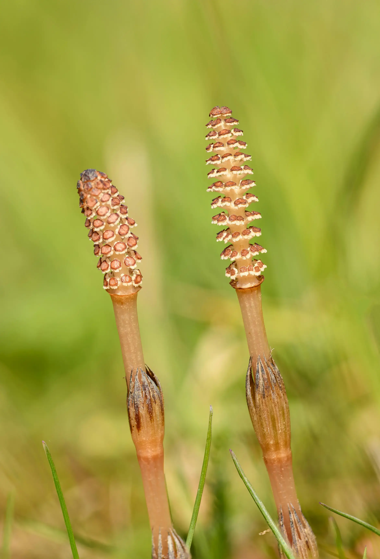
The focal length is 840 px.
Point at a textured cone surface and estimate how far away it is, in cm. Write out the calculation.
Location: (234, 199)
Edge pixels: (219, 107), (247, 286)
Size in the image = √((247 - 219)² + (286 - 107)²) = 181 px
True size ≈ 3.0 cm
Distance from the camera = focal length · true size / size in the image = 840 · 3.0 / 181 = 13.9 cm
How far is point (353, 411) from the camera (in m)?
0.191
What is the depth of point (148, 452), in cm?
14.4
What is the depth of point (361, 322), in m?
0.186
